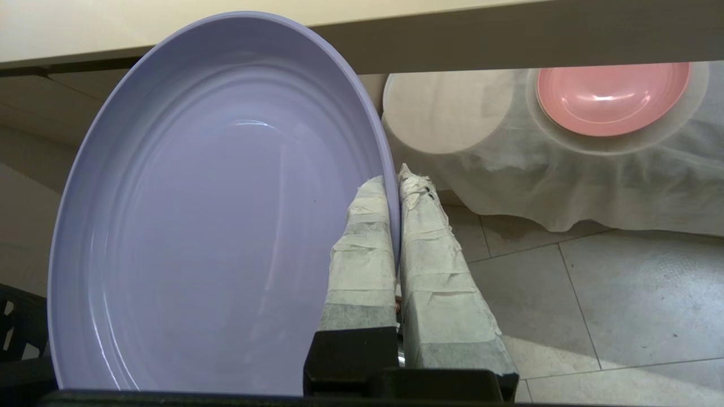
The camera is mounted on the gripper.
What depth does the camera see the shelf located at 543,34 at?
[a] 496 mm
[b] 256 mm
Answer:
b
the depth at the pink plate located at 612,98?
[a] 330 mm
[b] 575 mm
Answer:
b
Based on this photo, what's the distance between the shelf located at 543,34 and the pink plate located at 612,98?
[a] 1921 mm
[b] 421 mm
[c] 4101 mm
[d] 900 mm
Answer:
b
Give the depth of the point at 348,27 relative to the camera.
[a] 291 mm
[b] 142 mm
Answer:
a
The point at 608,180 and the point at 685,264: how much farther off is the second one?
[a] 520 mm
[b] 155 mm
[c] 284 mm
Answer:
c
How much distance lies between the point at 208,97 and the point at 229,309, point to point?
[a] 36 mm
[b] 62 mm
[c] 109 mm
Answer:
c
